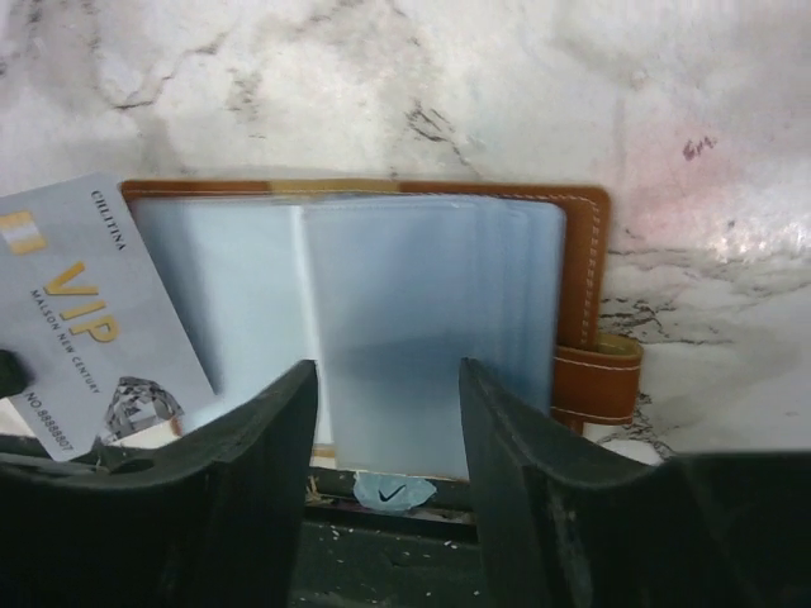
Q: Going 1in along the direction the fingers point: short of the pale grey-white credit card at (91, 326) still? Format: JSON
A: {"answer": false}
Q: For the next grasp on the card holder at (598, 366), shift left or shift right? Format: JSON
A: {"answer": "right"}
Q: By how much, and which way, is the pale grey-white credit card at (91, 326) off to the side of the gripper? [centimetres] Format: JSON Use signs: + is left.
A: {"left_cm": 9.2}
